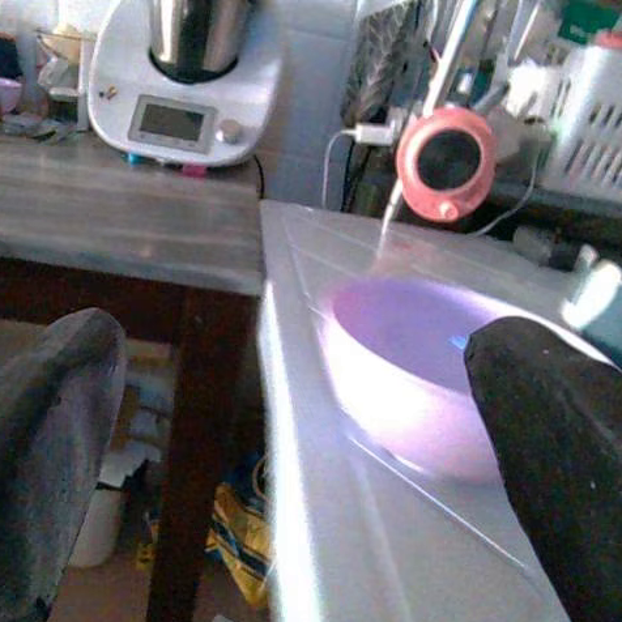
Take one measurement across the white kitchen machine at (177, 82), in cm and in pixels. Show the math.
Real size ≈ 27.4 cm
Endpoints: (90, 82), (278, 82)
Apparent size = 278 - 90 = 188 px
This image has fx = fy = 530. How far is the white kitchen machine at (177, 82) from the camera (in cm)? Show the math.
Distance = focal length × real size / apparent size = 530 × 27.4 / 188 = 77.2 cm
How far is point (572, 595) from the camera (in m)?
0.071
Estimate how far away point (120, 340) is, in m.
0.094
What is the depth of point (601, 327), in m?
0.276
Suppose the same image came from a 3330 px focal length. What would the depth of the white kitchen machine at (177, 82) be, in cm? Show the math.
Distance = focal length × real size / apparent size = 3330 × 27.4 / 188 = 485.3 cm
